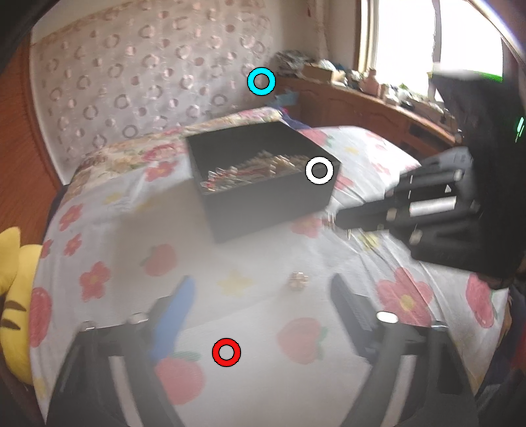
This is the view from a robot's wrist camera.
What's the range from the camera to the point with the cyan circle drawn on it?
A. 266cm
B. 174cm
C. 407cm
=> B
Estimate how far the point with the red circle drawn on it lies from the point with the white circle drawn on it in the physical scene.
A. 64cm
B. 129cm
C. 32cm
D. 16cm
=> D
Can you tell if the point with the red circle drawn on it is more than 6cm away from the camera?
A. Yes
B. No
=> A
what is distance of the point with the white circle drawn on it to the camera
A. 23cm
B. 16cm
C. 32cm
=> B
